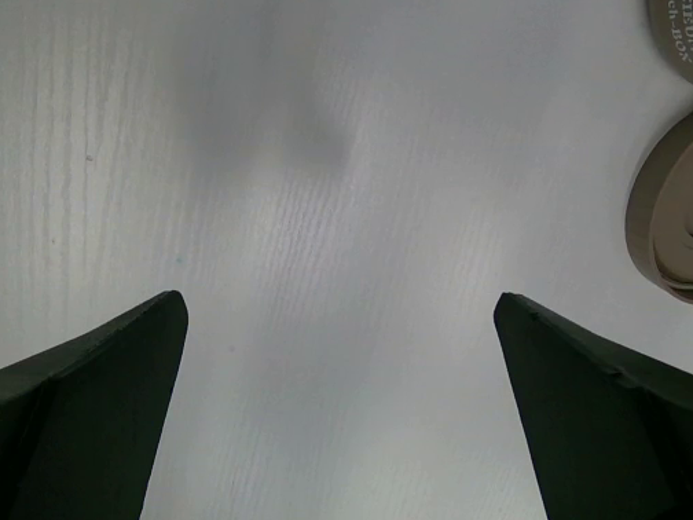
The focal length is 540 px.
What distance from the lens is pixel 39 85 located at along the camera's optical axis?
20.1 cm

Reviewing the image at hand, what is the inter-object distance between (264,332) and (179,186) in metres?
0.083

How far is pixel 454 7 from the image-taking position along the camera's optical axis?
224 millimetres

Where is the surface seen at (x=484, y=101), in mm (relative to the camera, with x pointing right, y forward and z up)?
(64, 244, 74)

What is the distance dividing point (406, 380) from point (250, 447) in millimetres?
91

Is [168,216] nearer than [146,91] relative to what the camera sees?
No

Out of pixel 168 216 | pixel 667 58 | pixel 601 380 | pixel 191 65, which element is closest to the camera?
pixel 601 380

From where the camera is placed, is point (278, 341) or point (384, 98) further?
point (278, 341)

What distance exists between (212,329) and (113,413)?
0.507ft

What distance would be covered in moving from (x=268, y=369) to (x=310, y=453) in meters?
0.063

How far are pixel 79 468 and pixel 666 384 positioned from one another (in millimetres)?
98

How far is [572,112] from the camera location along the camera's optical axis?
0.257 metres

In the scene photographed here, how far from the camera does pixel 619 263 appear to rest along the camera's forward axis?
302 mm

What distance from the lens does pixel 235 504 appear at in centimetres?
30.5

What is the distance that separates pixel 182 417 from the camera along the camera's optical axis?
0.900 feet

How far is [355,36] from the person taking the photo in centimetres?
22.0

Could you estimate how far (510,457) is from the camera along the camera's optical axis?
343mm

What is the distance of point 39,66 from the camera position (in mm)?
198

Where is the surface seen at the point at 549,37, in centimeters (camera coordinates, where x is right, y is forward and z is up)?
(9.3, 23.9, 10.2)

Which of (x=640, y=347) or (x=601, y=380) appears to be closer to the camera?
(x=601, y=380)

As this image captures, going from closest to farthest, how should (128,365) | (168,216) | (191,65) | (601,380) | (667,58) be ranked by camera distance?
(601,380) < (128,365) < (191,65) < (168,216) < (667,58)

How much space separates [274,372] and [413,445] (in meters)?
0.101

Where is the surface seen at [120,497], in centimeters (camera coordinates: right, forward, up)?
(-4.5, 10.9, -4.8)
